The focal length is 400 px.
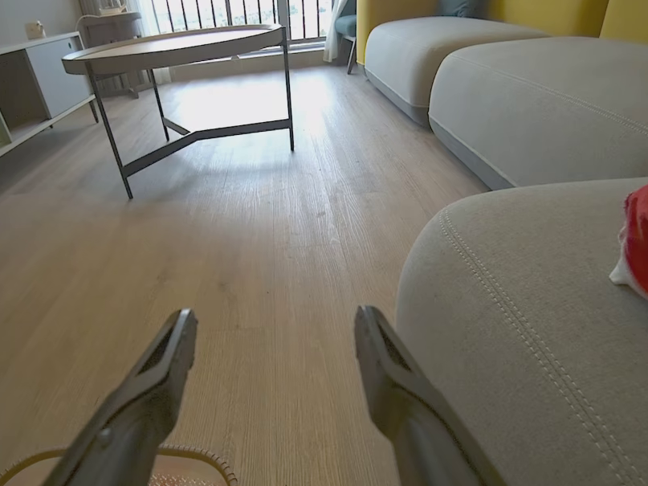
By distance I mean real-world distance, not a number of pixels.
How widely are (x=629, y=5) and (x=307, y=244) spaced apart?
4.095 ft

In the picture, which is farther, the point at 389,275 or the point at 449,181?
the point at 449,181

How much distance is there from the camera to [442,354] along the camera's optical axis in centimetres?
40.3

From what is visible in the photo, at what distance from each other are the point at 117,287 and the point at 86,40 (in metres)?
2.560

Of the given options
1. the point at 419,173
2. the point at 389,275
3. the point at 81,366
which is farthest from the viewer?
the point at 419,173

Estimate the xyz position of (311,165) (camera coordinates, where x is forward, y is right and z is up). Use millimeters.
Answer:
(1500, -46, 289)

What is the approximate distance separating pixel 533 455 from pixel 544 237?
0.196 m

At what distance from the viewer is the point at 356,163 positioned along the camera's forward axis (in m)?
1.483

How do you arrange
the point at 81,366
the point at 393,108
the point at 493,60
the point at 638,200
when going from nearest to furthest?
1. the point at 638,200
2. the point at 81,366
3. the point at 493,60
4. the point at 393,108

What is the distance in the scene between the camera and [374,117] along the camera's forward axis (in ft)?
6.378

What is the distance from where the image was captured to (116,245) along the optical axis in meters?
1.106

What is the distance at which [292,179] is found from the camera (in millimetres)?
1410

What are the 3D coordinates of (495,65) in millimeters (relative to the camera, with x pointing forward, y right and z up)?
(1147, 463, 482)

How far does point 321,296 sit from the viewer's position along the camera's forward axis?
87.9 cm

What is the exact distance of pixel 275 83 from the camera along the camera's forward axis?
2.738 metres

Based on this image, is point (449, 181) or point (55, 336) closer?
point (55, 336)

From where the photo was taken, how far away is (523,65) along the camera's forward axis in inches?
42.35

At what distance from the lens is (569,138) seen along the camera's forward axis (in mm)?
831

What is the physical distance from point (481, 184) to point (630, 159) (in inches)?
22.97

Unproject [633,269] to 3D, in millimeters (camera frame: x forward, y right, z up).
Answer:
(290, 208, -18)

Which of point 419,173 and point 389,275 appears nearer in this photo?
point 389,275

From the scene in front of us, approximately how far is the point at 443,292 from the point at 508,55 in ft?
3.413

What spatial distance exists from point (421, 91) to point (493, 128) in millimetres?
613
